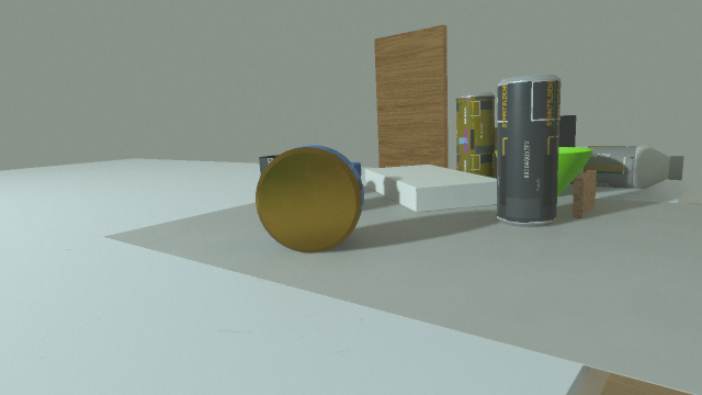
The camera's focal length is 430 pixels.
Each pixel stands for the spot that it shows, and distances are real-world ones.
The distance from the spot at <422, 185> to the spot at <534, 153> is 136 mm.
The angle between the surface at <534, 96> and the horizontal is 90°.
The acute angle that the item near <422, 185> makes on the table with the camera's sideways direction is 77°.
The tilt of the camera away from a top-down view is 80°.
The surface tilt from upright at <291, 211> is 0°.
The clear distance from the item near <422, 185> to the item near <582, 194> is 80 mm.
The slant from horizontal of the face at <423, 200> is 90°.
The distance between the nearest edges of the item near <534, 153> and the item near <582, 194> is 22 mm.
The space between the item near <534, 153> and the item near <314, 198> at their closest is 136 mm.
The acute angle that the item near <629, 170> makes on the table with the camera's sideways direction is 38°.
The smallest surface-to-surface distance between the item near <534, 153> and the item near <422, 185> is 57 mm.
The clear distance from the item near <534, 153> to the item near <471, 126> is 169 mm.
